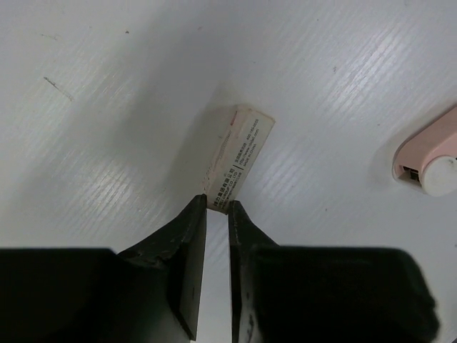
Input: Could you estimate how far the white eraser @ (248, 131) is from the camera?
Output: Close to 0.134 metres.
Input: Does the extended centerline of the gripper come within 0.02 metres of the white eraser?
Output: no
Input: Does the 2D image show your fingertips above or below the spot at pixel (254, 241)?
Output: The fingertips appear above the spot at pixel (254, 241) in the 2D image.
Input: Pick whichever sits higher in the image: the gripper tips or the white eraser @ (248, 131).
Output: In the image, the white eraser @ (248, 131) appears higher than the gripper tips.
